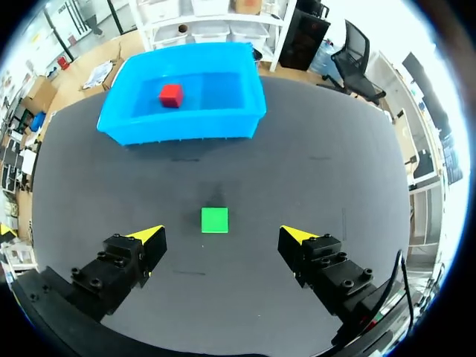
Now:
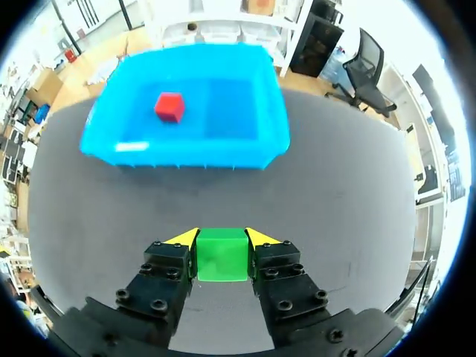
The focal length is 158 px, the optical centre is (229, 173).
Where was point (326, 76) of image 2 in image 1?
[316, 69]
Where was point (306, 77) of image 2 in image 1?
[295, 71]
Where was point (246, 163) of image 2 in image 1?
[236, 132]
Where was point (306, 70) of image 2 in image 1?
[296, 64]
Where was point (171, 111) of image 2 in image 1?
[173, 96]
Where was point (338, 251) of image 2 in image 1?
[328, 212]
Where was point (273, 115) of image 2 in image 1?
[253, 92]
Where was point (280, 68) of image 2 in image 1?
[269, 63]
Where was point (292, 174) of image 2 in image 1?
[276, 143]
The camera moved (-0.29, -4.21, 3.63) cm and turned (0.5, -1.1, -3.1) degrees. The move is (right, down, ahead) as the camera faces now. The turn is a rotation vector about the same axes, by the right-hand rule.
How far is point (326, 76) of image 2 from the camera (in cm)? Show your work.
Same point in image 1: (316, 69)
Lens distortion: too large to triangulate
Depth ≈ 119.9 cm
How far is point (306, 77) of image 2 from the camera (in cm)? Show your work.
Same point in image 1: (295, 71)
Lens distortion: too large to triangulate
Depth ≈ 121.8 cm
